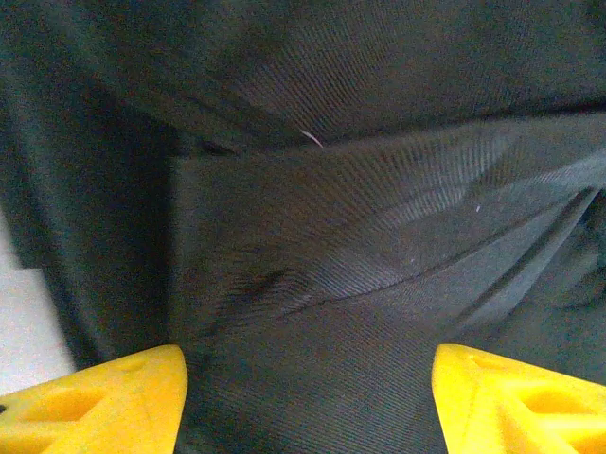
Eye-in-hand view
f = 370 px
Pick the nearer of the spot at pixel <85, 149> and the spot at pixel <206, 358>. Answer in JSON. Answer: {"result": "spot at pixel <85, 149>"}
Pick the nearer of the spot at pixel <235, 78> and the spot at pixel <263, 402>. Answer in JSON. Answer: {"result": "spot at pixel <235, 78>"}
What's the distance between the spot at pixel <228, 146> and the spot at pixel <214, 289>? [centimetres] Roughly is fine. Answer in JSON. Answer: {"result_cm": 4}
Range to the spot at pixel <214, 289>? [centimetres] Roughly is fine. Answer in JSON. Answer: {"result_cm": 10}
